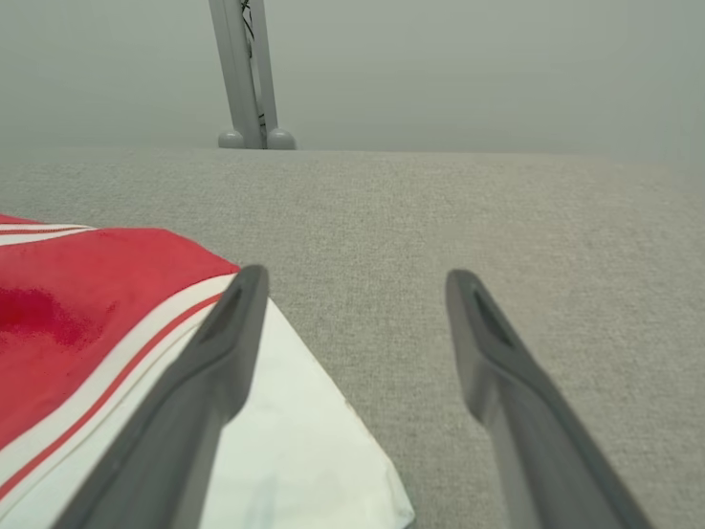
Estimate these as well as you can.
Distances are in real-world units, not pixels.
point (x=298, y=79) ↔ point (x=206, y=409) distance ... 60.8 cm
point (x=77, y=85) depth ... 63.1 cm
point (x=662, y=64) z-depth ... 55.2 cm
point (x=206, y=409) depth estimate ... 7.6 cm
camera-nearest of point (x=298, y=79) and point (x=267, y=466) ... Point (x=267, y=466)
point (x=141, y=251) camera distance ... 22.3 cm
